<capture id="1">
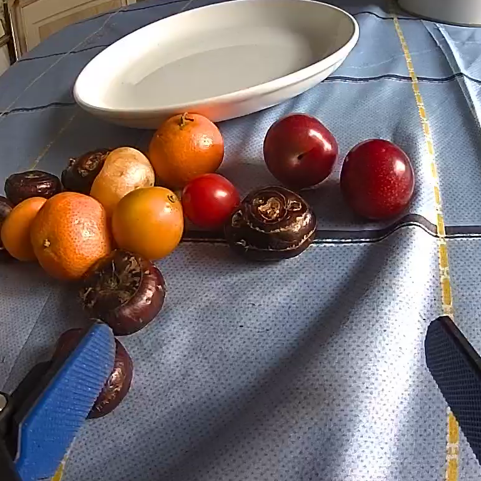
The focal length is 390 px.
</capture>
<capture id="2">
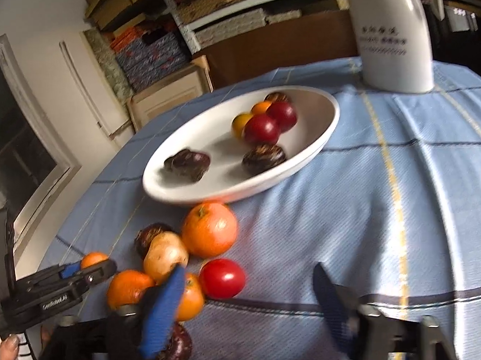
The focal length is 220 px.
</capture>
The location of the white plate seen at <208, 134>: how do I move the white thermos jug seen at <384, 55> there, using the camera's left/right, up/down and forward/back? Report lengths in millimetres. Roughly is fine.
273mm left; 116mm down; 107mm forward
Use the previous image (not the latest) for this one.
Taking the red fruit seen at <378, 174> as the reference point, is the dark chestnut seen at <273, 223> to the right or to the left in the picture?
left
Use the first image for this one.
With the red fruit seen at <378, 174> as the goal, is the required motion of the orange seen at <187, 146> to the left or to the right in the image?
right
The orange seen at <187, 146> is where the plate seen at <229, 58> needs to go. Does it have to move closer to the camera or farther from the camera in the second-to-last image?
closer
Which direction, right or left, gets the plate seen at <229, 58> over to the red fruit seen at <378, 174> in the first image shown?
right
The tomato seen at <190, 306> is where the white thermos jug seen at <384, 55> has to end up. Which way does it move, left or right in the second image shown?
left
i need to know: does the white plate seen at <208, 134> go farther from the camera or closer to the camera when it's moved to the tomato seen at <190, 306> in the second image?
closer
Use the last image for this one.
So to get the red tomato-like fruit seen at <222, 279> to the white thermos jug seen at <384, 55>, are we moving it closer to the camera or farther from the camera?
farther
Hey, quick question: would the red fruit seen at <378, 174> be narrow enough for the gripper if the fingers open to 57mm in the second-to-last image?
yes
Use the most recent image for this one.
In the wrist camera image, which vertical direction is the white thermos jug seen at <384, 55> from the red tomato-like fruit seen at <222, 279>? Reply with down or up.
up
